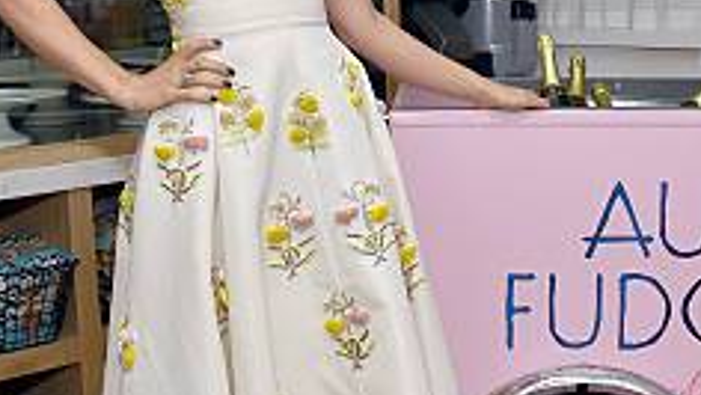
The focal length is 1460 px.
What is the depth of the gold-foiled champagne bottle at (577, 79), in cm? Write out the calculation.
Edges: (576, 51), (576, 106)
Physical size ≈ 8.6 cm
Size in pixels = 106 - 51 = 55 px
Depth = focal length * physical size / size in pixels = 1460 * 8.6 / 55 = 228.3 cm
